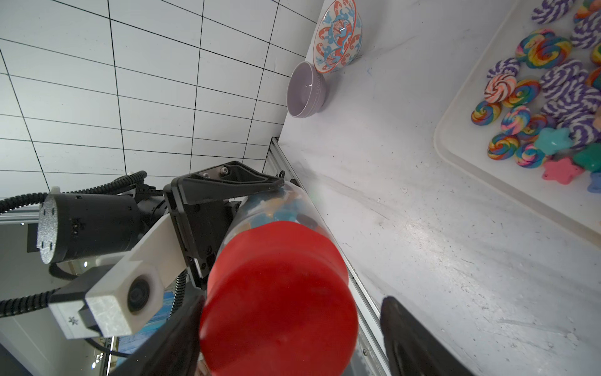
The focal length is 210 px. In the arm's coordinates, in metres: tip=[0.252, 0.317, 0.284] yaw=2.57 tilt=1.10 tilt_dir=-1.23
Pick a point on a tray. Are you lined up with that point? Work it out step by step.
Tray: at (443, 143)
Where the gripper would land, going straight down: (293, 307)
Error right in the picture ≈ -0.036 m, ignoring height (the point only appears right of the landing spot because of the viewpoint)
Error up in the picture ≈ 0.129 m
Picture right, in the arm's axes = (cos(yaw), sin(yaw)) = (cos(2.57), sin(2.57)) = (-0.841, 0.541)
Picture up, in the arm's axes = (-sin(yaw), cos(yaw)) = (-0.541, -0.841)
Move = error right * picture right + error up * picture up = -0.036 * (-0.841, 0.541) + 0.129 * (-0.541, -0.841) = (-0.040, -0.128) m
Target = tip + move = (0.252, 0.317) + (-0.040, -0.128) = (0.212, 0.189) m
Length of the move = sqrt((-0.040)^2 + (-0.128)^2) = 0.134 m
Lined up (within 0.02 m)? 0.134 >= 0.02, so no
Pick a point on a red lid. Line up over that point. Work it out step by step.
Red lid: at (279, 293)
Where the gripper would land, going straight down: (293, 307)
Error right in the picture ≈ 0.016 m, ignoring height (the point only appears left of the landing spot because of the viewpoint)
Error up in the picture ≈ 0.013 m
Picture right, in the arm's axes = (cos(yaw), sin(yaw)) = (cos(2.57), sin(2.57)) = (-0.841, 0.541)
Picture up, in the arm's axes = (-sin(yaw), cos(yaw)) = (-0.541, -0.841)
Move = error right * picture right + error up * picture up = 0.016 * (-0.841, 0.541) + 0.013 * (-0.541, -0.841) = (-0.020, -0.002) m
Target = tip + move = (0.252, 0.317) + (-0.020, -0.002) = (0.232, 0.315) m
Length of the move = sqrt((-0.020)^2 + (-0.002)^2) = 0.02010 m
Lined up already (within 0.02 m)? 0.02010 >= 0.02, so no
